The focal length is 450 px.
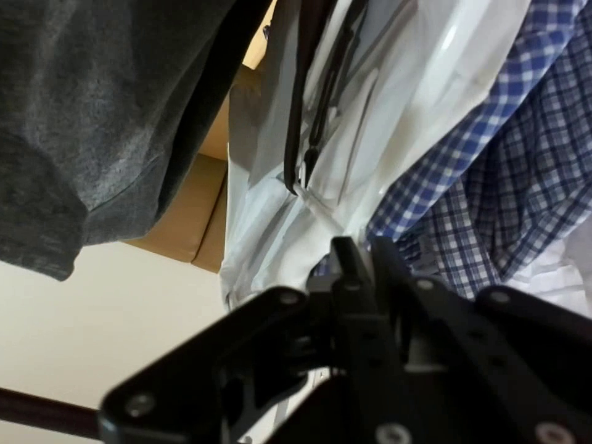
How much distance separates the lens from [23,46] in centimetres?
22.7

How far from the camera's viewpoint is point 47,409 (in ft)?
0.883

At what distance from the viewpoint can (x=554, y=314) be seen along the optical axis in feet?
0.376

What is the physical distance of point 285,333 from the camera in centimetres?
11.5

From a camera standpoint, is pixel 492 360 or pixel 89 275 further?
pixel 89 275

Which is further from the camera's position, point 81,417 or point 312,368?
point 81,417

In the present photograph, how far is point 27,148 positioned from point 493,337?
10.35 inches

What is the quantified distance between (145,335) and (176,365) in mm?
1965

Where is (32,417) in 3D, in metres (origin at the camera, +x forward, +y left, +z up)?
(0.266, 0.157, -0.117)

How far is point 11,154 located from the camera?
25.3 cm

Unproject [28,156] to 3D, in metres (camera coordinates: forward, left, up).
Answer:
(0.260, 0.156, 0.038)

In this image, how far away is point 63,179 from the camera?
0.951ft

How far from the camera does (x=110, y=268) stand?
1916mm

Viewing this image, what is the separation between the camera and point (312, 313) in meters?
0.124

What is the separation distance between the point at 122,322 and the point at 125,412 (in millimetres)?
1969

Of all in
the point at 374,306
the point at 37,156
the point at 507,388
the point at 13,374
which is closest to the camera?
the point at 507,388

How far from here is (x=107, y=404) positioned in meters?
0.084

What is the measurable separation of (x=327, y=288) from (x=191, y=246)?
73.05 inches

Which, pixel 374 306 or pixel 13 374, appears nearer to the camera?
pixel 374 306

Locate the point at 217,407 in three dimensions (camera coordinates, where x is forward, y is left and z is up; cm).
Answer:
(8.7, 1.5, -3.6)

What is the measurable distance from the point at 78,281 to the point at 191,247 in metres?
0.480

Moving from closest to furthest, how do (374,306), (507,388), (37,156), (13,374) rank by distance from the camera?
(507,388), (374,306), (37,156), (13,374)

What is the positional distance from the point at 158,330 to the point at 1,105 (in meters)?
1.828
